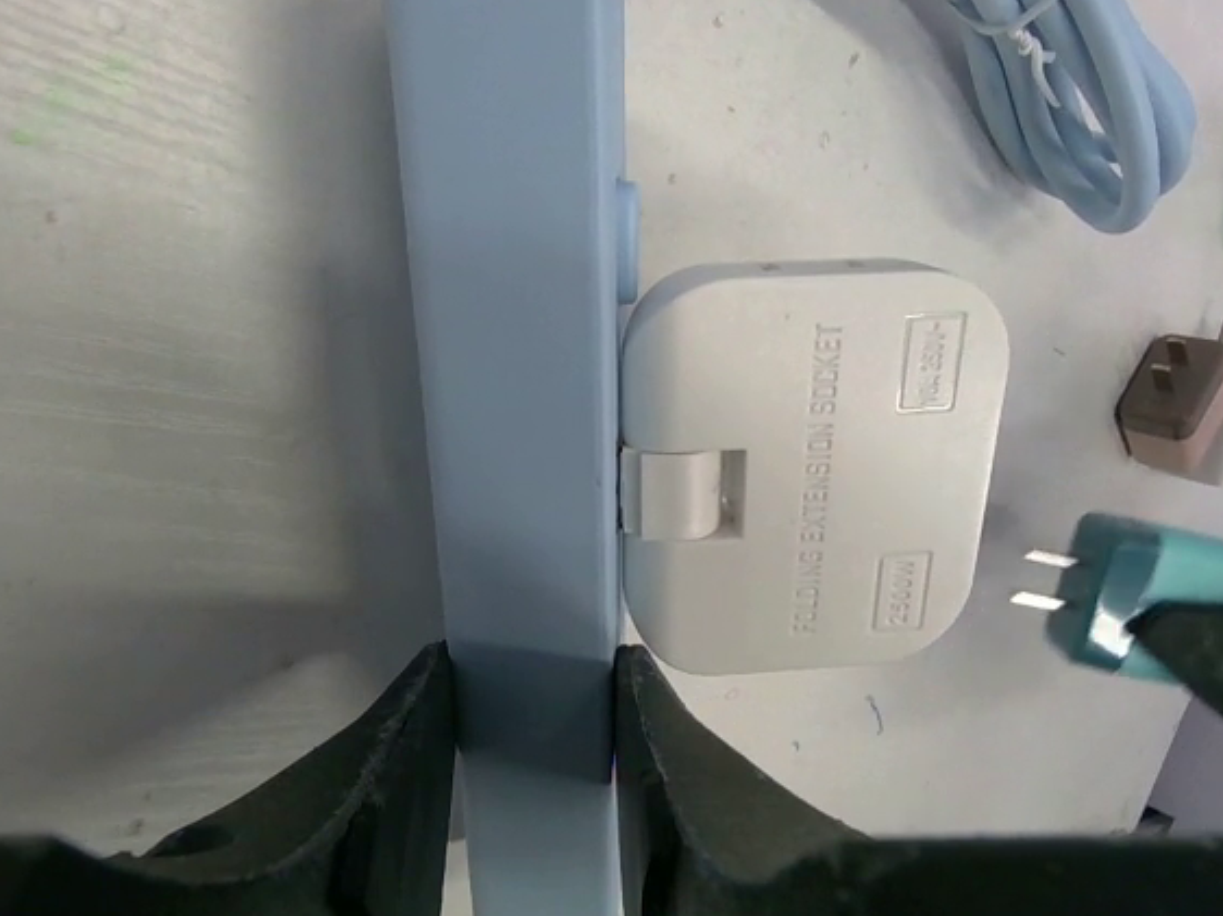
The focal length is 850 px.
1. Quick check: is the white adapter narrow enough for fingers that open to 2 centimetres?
no
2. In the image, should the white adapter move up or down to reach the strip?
up
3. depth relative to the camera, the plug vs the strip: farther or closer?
farther
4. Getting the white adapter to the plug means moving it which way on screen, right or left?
right
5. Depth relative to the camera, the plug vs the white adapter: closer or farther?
farther
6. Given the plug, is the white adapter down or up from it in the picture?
up
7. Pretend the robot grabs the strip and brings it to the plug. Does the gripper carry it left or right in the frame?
right
